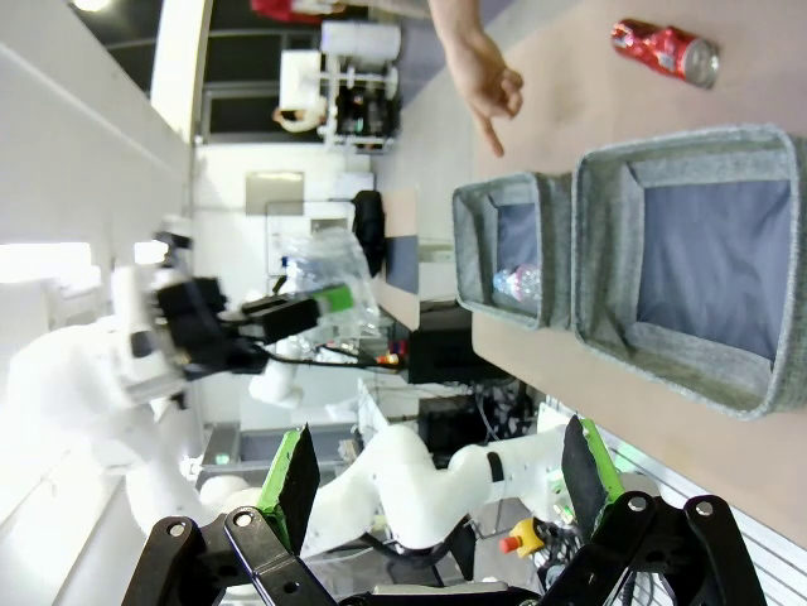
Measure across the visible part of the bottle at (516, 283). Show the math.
True span ≈ 5.0 cm
Edges: (516, 267), (516, 299)
Span in pixels = 299 - 267 = 32 px
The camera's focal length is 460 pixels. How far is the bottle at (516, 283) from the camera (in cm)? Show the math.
Distance = focal length × true span / span in pixels = 460 × 5.0 / 32 = 71.9 cm
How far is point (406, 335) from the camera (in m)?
2.010
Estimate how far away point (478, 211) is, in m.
0.846
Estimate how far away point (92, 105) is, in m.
2.285
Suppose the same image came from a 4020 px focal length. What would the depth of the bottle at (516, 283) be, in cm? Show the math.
Distance = focal length × true span / span in pixels = 4020 × 5.0 / 32 = 628.1 cm
